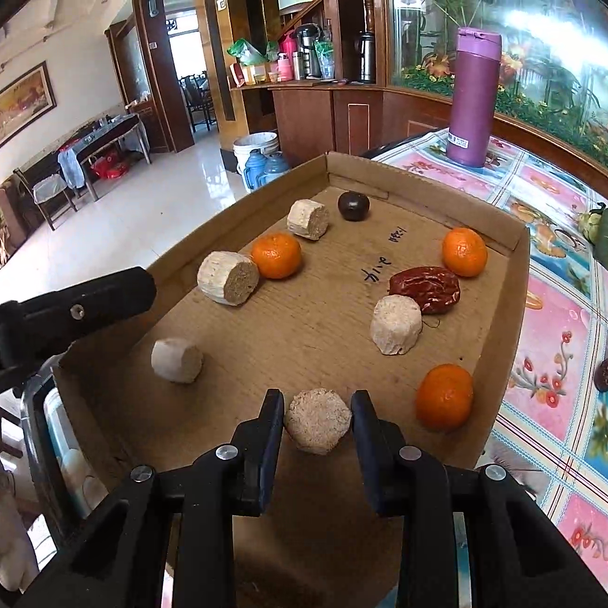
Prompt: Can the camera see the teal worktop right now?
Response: No.

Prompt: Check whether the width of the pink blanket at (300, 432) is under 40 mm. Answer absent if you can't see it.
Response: absent

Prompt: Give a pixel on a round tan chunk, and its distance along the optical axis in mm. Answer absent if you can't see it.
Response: (318, 425), 107 mm

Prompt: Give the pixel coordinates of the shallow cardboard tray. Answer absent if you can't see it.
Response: (513, 327)

